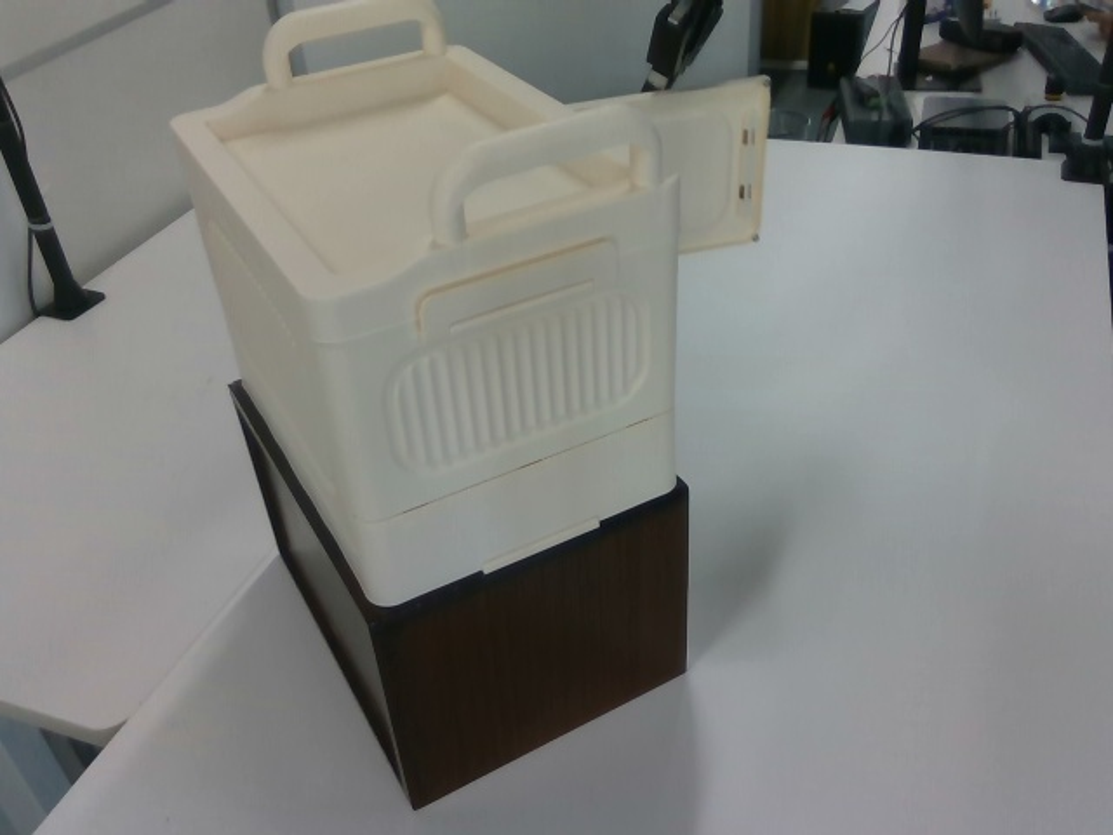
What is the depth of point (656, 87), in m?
0.93
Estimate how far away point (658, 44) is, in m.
0.88
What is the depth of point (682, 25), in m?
0.85
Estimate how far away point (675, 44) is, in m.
0.87
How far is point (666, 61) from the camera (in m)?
0.90
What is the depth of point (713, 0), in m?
0.90
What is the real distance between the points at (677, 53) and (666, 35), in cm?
1.8
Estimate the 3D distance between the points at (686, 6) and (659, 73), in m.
0.07
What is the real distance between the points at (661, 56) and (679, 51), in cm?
2.5
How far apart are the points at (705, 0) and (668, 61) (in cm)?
5.7
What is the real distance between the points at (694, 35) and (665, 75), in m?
0.04
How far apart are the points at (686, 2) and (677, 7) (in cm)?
0.9
